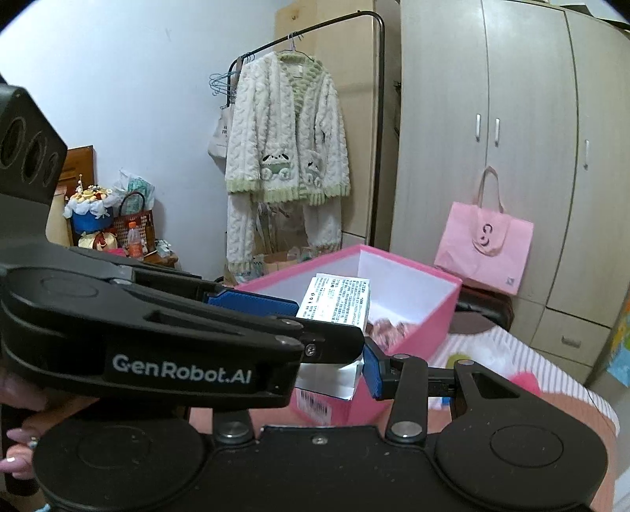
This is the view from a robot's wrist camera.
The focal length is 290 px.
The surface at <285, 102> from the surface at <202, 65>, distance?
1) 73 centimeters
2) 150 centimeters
1
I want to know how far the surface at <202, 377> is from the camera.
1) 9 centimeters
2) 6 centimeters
2
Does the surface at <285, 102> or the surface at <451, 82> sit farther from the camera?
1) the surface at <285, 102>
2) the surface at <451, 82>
1
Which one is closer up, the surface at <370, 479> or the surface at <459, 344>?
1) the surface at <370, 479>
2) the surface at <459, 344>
1
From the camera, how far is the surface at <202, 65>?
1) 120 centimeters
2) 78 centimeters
1
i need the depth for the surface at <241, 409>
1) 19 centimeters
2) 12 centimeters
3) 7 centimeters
3
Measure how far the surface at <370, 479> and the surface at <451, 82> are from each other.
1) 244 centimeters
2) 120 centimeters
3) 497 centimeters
2
